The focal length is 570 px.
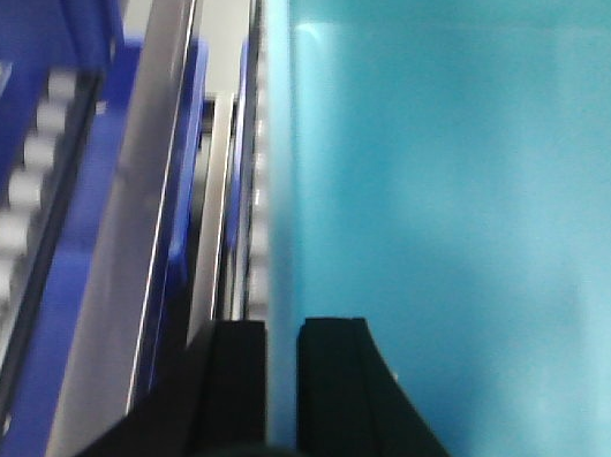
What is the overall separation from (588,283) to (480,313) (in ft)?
0.126

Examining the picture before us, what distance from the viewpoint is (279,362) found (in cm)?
10.1

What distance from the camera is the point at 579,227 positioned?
0.207 m

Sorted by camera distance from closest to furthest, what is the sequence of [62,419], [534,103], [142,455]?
[142,455] < [534,103] < [62,419]

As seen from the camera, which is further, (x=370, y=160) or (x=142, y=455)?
(x=370, y=160)

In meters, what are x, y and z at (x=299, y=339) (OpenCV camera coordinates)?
(-0.001, 0.020, 0.106)

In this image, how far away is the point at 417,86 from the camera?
8.49 inches

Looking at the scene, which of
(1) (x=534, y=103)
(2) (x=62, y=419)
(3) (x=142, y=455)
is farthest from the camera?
(2) (x=62, y=419)

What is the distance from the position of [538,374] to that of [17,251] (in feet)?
1.071

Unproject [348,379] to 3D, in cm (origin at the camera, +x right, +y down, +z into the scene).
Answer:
(0.7, 2.5, 9.5)

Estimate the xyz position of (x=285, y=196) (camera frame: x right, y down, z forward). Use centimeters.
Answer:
(-0.5, -0.7, 12.8)

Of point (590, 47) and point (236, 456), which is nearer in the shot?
point (236, 456)

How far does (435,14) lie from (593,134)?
7.2 centimetres

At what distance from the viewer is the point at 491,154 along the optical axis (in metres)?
0.208

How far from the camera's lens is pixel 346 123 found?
0.223 meters

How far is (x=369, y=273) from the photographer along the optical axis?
0.222 metres

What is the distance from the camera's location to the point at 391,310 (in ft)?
0.728

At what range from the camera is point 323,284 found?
22.6 cm

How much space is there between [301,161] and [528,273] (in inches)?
3.69

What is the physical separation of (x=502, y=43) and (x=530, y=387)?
13.0 centimetres

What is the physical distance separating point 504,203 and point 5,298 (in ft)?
1.012

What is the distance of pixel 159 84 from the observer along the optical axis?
0.424 metres
